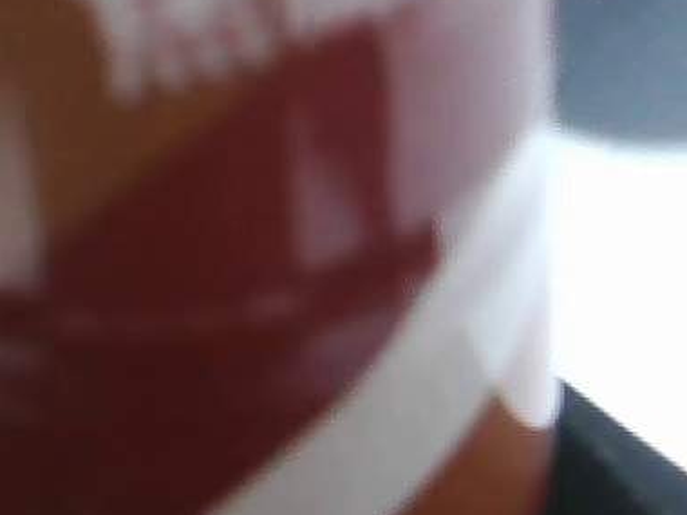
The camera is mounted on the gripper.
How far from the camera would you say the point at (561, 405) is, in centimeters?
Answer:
11.0 cm.
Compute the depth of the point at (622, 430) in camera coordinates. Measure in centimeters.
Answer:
10.5 cm.
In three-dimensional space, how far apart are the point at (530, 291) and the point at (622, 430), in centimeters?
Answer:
6.2 cm.
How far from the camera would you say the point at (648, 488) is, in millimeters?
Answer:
92 mm.
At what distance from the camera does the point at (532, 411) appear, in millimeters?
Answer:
112 mm.
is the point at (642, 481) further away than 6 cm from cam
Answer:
Yes.
